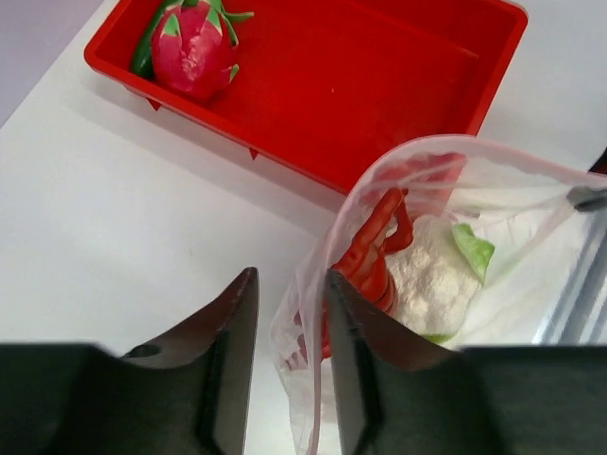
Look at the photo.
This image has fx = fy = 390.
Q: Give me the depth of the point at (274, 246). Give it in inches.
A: Roughly 18.3in.
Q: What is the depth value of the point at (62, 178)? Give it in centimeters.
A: I'd estimate 48.3cm.
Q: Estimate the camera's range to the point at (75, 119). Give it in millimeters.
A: 502mm or so.
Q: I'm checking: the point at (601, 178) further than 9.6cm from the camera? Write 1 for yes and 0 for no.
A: 1
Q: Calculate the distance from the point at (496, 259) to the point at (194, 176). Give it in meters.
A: They're about 0.379m apart.
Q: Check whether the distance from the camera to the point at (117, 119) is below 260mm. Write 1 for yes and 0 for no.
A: 0
